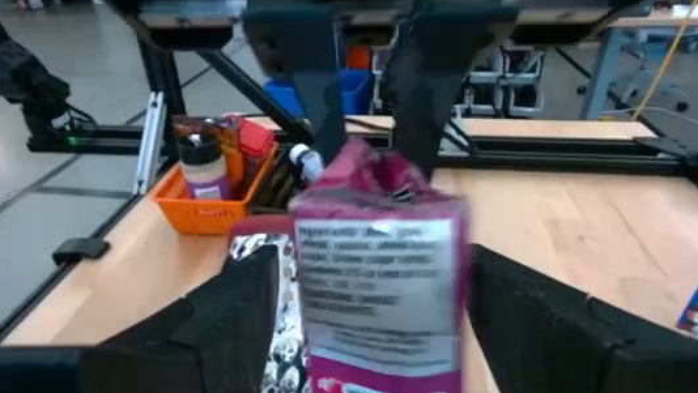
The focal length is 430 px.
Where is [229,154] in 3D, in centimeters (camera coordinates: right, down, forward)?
(-14.3, -5.0, 49.5)

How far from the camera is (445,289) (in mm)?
98

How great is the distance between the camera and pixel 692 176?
0.58 metres

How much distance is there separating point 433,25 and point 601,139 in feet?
2.04

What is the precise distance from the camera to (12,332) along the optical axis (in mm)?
381

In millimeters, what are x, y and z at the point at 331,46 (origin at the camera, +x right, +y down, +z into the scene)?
(-6, -50, 140)

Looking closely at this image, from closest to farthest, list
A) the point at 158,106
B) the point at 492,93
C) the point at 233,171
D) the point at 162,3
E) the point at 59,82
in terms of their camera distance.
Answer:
the point at 162,3, the point at 233,171, the point at 158,106, the point at 59,82, the point at 492,93

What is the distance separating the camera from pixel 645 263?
44.6cm

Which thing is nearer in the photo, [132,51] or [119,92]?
[119,92]

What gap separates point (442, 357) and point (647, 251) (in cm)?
46.5

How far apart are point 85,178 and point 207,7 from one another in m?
2.73

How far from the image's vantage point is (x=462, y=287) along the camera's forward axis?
99 mm

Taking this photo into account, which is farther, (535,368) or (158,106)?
(158,106)

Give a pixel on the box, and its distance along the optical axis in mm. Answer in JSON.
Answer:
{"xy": [381, 285], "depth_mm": 100}

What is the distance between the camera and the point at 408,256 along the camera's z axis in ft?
0.32

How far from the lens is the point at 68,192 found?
7.414ft

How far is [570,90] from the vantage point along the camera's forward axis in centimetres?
320.6

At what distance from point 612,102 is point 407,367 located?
3508 mm
